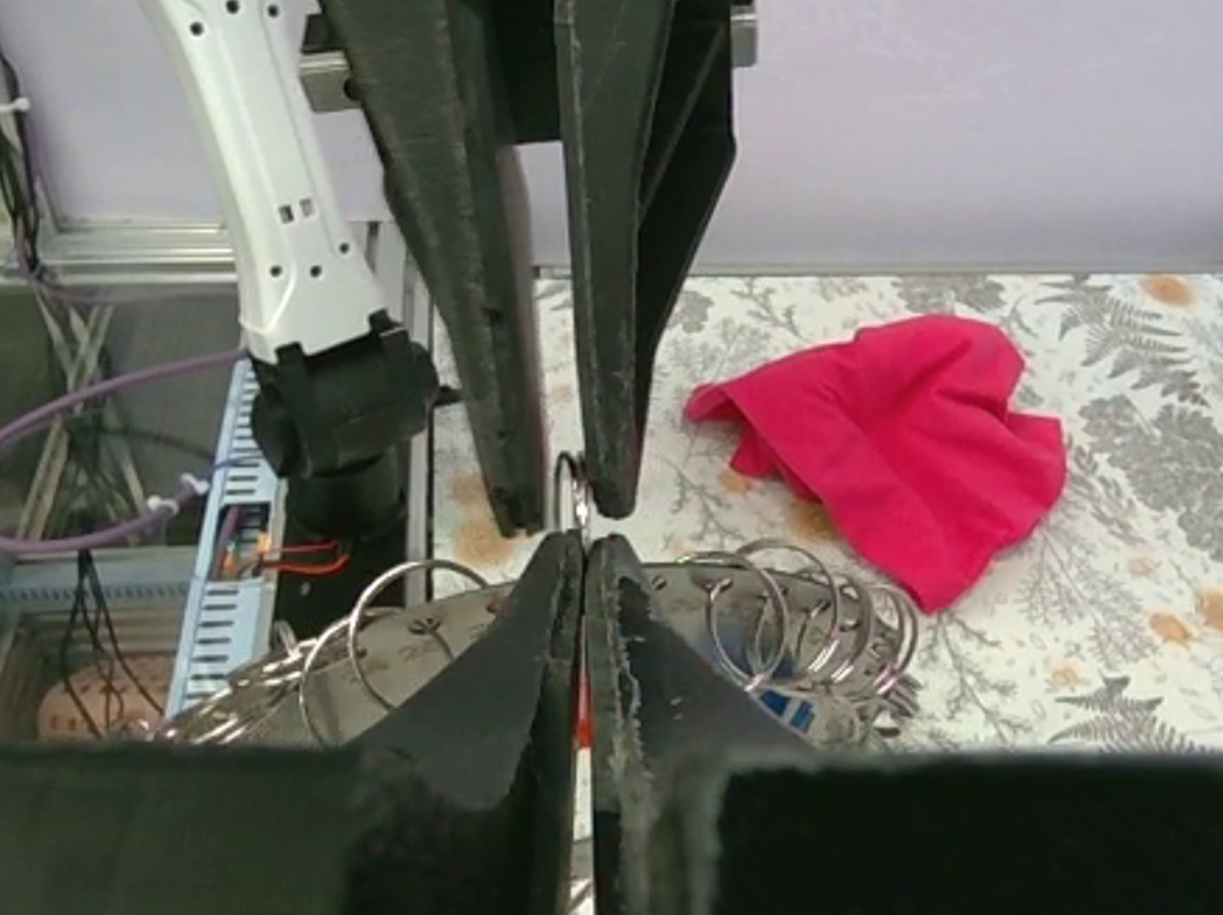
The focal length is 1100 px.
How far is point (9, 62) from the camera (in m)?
0.745
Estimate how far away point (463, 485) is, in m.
0.675
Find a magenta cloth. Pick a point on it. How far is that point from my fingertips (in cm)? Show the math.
Where the fingertips would meet: pixel (589, 555), depth: about 14.9 cm
Magenta cloth: pixel (894, 426), depth: about 67.3 cm
Ahead = object depth - fingertip depth = 67.3 - 14.9 = 52.4 cm
Right of the fingertips: about 18.5 cm
Down from the fingertips: about -1.3 cm
Total distance = sqrt(ahead^2 + right^2 + down^2) = sqrt(52.4^2 + 18.5^2 + (-1.3)^2) = 55.6 cm
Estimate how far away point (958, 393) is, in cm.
67.6
